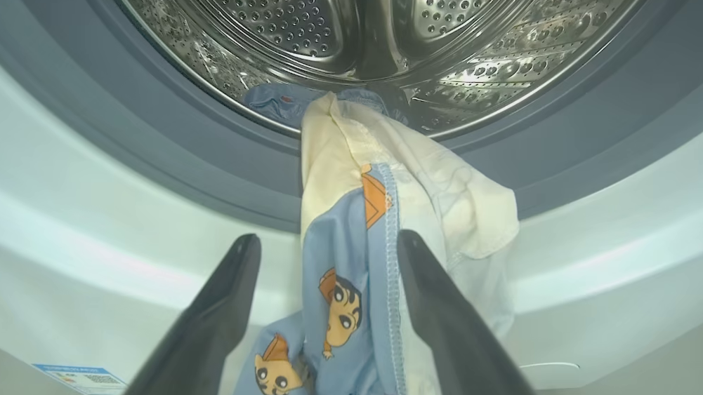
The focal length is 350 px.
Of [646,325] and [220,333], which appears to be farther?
[646,325]

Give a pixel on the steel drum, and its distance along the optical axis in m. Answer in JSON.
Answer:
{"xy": [381, 5], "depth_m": 0.442}

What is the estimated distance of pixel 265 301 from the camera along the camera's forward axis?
0.233 meters

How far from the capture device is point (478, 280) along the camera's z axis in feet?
0.606

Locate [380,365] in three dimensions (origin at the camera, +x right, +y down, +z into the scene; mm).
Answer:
(15, 88, 184)

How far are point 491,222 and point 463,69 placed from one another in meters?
0.354

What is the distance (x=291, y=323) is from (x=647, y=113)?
0.720ft

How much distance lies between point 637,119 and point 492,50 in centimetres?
32.9

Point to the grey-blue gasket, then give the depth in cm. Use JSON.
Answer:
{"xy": [169, 132], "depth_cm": 15.0}

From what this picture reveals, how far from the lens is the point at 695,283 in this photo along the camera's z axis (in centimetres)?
22.9

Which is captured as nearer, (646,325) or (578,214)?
(578,214)

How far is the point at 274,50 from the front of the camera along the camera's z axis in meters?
0.458

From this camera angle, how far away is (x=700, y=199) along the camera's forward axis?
0.616 feet

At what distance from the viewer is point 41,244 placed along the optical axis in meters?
0.166

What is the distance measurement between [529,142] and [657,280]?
0.127m

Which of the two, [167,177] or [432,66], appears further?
[432,66]

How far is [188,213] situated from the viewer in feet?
0.575

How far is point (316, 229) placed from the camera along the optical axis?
0.167 m

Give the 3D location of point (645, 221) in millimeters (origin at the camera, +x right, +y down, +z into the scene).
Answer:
(171, 14, 202)
